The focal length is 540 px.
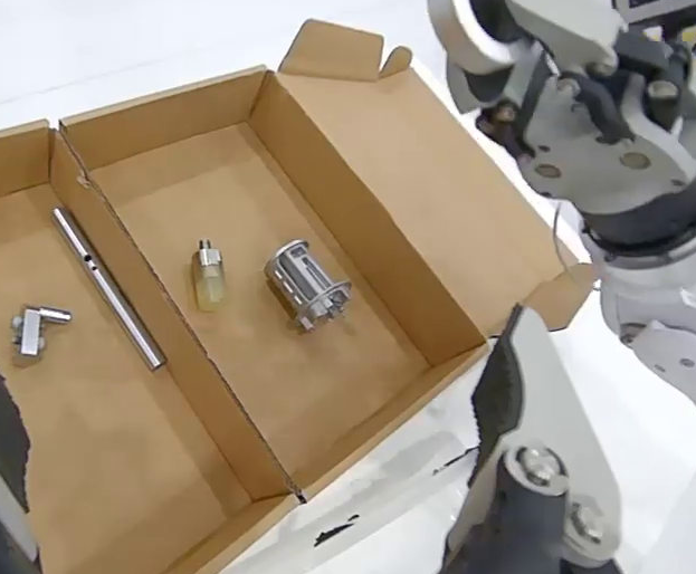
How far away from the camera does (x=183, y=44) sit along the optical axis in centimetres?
148.1

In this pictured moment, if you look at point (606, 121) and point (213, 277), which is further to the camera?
point (213, 277)

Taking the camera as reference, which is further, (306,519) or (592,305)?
(592,305)

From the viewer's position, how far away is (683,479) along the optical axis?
0.59 m

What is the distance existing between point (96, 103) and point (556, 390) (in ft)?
4.62

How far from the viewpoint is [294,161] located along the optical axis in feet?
1.69

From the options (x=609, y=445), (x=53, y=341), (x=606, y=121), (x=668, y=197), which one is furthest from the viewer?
(x=609, y=445)

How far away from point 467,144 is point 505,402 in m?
0.61

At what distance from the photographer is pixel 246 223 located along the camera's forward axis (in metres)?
0.48

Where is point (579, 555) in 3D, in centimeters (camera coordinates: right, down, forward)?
(3.3, 3.9, 8.4)

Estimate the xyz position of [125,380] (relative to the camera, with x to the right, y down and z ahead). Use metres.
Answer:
(-0.158, 0.068, 0.363)

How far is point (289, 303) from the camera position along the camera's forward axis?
0.45 metres

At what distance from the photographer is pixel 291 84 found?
1.690 feet

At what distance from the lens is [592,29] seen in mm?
212

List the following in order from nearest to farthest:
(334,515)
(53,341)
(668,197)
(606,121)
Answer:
(606,121) < (668,197) < (53,341) < (334,515)

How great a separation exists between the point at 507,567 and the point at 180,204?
427 millimetres

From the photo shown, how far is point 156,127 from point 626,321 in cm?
37.5

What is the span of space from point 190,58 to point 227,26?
0.705 ft

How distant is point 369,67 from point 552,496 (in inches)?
24.14

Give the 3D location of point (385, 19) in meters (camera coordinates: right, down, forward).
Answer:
(0.137, -0.966, 1.980)

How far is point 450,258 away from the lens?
56.3cm

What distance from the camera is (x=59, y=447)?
1.057ft

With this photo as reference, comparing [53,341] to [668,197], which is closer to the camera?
[668,197]
